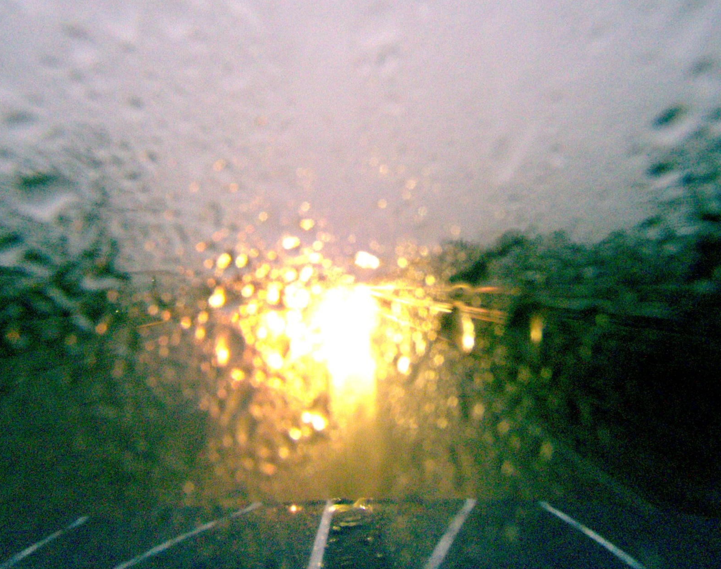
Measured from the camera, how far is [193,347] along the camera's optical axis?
11647mm

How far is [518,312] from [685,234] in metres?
21.3

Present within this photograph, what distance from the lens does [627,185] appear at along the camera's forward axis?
27.2 metres

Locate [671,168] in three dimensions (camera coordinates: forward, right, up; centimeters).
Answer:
(2642, 1848, 692)

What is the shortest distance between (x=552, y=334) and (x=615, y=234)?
232 ft

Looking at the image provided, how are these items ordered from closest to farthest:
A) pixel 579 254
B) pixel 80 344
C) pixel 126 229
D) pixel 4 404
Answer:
pixel 4 404 < pixel 80 344 < pixel 126 229 < pixel 579 254

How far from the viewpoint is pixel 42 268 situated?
59.7 ft

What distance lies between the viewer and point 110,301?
21301 mm

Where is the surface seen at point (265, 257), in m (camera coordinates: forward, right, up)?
(66.46, -15.75, 4.36)

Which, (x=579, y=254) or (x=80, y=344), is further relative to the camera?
(x=579, y=254)

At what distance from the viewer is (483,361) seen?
28.6 feet

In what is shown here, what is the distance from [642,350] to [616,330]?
42.0 inches

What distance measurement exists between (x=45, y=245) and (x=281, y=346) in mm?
15237

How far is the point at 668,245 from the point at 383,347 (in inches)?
1074

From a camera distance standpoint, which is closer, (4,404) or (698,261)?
(4,404)

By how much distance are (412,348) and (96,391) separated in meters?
7.11

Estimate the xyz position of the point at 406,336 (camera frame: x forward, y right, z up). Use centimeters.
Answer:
(1323, 139, -168)

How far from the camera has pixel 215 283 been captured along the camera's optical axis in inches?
2464

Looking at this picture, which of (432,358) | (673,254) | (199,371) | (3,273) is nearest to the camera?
(199,371)

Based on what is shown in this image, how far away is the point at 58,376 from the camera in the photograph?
26.7 ft

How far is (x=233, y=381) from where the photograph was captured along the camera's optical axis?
747 centimetres

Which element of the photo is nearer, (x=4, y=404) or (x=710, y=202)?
(x=4, y=404)

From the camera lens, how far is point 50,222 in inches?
803
